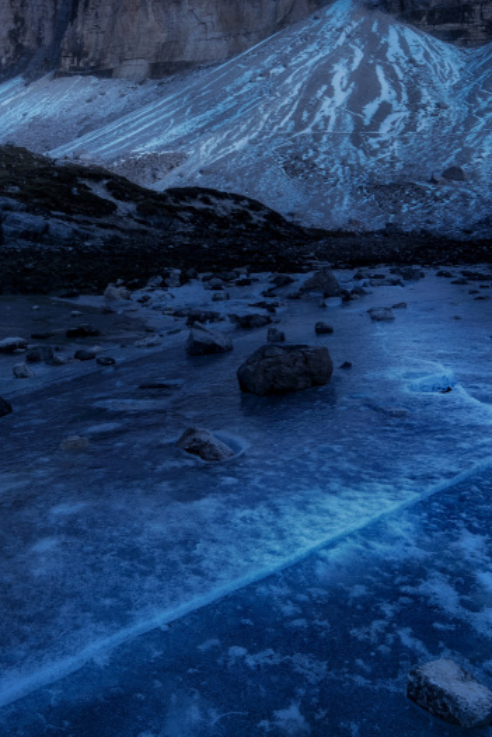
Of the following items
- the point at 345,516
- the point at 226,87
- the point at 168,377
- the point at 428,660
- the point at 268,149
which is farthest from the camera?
the point at 226,87

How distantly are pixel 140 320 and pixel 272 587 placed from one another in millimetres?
6469

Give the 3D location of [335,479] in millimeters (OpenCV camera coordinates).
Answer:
(464, 543, 3293)

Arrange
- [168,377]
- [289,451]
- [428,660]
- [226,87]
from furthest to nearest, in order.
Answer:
[226,87], [168,377], [289,451], [428,660]

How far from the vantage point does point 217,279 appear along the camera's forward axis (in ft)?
39.1

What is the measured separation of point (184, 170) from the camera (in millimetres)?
38212

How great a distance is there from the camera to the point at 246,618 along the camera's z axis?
2.28 metres

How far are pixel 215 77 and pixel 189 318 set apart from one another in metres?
54.2

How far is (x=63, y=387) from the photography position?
17.2 ft

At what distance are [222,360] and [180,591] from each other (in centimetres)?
375

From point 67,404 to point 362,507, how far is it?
105 inches

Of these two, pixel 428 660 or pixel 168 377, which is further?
pixel 168 377

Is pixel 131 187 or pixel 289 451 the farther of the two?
pixel 131 187

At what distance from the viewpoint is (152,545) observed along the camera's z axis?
2.71m

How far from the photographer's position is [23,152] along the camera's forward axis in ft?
138

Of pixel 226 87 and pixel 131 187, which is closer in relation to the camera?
pixel 131 187

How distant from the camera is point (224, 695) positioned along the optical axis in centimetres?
194

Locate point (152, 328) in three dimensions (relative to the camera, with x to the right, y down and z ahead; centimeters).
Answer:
(-126, -58, 787)

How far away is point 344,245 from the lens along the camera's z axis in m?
22.5

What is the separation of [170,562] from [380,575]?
83 cm

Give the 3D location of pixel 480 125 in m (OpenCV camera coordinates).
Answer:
(16.37, -17.02, 39.00)

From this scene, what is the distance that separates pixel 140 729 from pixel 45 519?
1.33 m

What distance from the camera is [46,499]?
3162 millimetres
